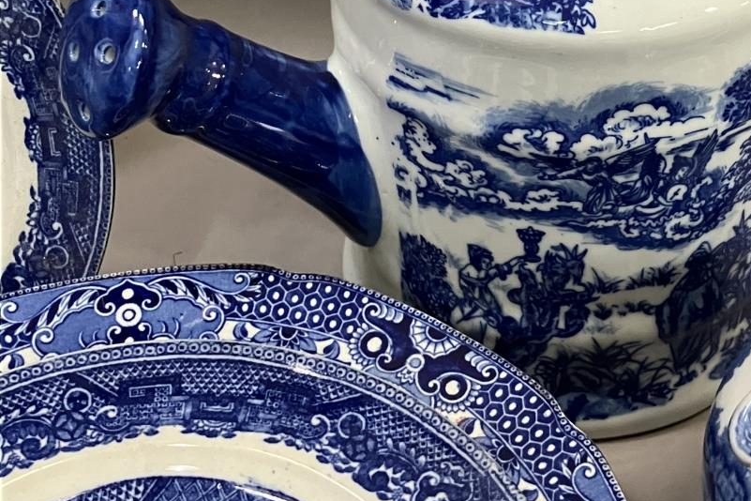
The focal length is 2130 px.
[INFO] lens-to-jug pouring spout @ (214, 94) distance: 0.683 meters
